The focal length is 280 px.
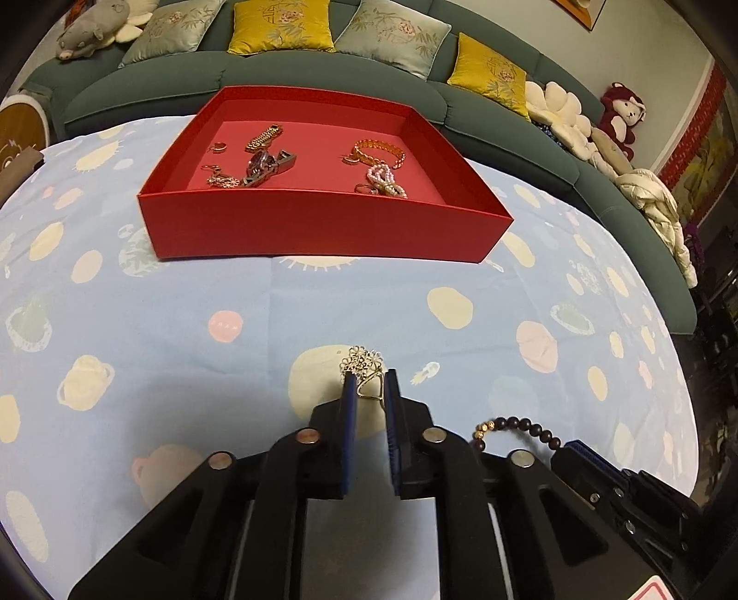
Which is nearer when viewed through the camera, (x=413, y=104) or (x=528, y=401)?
(x=528, y=401)

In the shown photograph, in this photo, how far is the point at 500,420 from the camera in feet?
0.468

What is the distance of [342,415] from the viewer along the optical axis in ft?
0.283

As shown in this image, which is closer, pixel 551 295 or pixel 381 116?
pixel 551 295

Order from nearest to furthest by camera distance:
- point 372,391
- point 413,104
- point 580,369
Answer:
point 372,391, point 580,369, point 413,104

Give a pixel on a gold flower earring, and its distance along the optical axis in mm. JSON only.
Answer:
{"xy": [365, 369], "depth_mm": 142}

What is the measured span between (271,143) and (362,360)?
24.0cm

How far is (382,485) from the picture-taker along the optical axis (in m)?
0.113

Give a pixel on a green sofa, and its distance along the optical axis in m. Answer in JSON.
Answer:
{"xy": [508, 125], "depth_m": 0.787}

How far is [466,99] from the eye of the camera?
0.775 metres

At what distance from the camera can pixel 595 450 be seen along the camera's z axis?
0.150 m

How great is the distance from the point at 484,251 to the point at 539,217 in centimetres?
20.7

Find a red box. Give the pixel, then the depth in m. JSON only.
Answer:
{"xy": [323, 231], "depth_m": 0.159}

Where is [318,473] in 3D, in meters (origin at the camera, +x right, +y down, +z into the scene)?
(-0.014, 0.042, 0.065)

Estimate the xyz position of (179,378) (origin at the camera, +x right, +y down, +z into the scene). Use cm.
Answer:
(-9.2, 3.3, 11.2)

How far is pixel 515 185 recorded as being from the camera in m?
0.368

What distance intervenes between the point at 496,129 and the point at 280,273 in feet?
3.213

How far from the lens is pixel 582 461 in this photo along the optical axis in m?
0.103

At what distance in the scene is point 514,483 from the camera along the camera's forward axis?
2.20 inches

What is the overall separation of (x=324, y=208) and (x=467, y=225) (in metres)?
0.095
